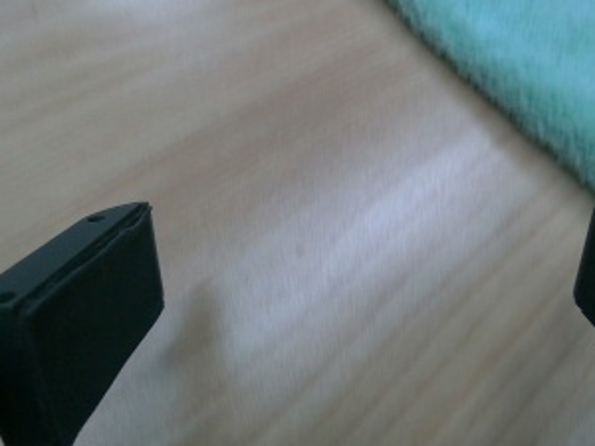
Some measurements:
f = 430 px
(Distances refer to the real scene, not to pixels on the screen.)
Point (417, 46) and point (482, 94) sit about 1 inch from each other.
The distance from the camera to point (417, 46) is 6 inches.
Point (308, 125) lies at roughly 5 inches from the camera.
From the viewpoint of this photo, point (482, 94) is 5 inches away.
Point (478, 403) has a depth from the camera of 4 inches.
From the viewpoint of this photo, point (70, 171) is 5 inches away.
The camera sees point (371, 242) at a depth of 5 inches.
